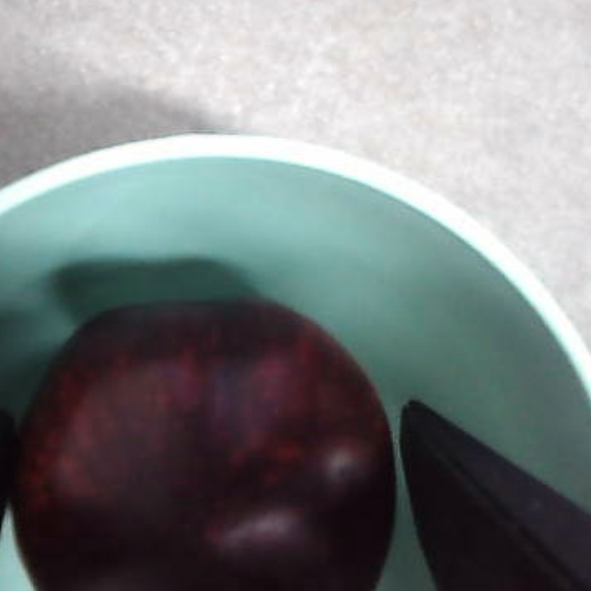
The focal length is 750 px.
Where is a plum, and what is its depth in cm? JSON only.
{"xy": [203, 486], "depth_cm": 9.5}
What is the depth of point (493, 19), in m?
0.170
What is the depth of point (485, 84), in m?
0.169
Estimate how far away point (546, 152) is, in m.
0.170
